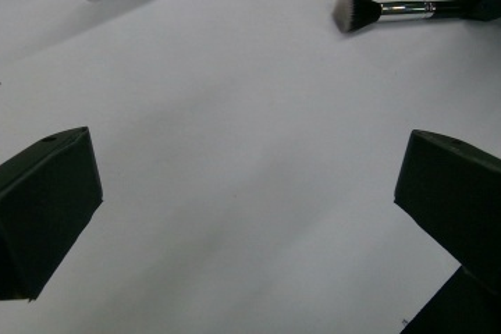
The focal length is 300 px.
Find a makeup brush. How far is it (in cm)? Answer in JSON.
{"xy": [356, 13], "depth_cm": 22.8}
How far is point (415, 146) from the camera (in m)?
0.083
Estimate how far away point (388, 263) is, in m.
0.158
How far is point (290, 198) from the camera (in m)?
0.171
